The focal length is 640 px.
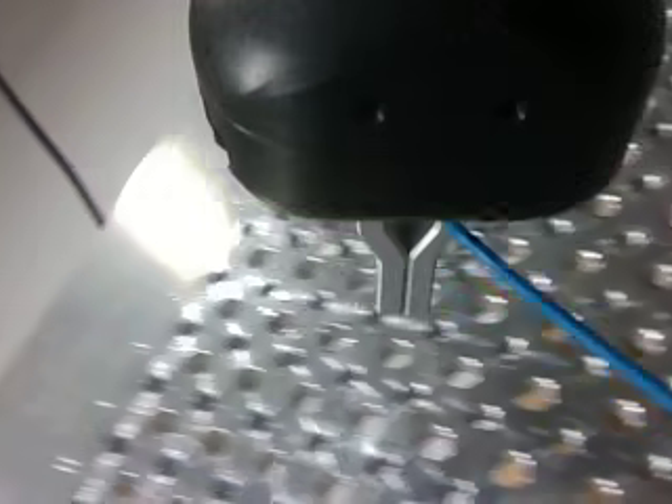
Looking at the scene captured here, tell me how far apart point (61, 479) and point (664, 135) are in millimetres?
208

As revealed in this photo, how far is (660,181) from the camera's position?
0.183 m

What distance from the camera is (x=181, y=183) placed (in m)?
0.249

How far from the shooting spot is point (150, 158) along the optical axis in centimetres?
26.3

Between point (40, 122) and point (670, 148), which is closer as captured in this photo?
point (670, 148)

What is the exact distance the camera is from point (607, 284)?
0.564ft

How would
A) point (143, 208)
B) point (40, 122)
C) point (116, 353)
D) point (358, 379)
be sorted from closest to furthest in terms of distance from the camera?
point (358, 379)
point (116, 353)
point (143, 208)
point (40, 122)

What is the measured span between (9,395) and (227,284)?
83 mm

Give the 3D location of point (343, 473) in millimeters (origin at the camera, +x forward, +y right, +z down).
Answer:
(166, 2, 58)

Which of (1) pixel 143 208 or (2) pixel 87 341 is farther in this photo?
(1) pixel 143 208

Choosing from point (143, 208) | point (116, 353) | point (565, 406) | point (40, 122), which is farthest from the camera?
point (40, 122)

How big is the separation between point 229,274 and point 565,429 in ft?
0.383

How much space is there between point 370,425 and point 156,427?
67mm

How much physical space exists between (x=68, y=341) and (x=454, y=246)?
5.34 inches

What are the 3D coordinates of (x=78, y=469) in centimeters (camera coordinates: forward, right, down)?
(19.3, -7.7, 6.5)

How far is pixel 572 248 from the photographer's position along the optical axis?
181 millimetres

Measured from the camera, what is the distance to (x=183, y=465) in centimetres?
18.2

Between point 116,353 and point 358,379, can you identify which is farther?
point 116,353

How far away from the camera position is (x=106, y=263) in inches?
9.37

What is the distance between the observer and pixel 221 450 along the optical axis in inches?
7.13

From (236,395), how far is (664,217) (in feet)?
0.436

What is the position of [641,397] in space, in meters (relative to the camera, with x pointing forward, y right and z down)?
(0.153, 0.075, 0.036)

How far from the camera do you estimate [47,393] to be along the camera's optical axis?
0.213m
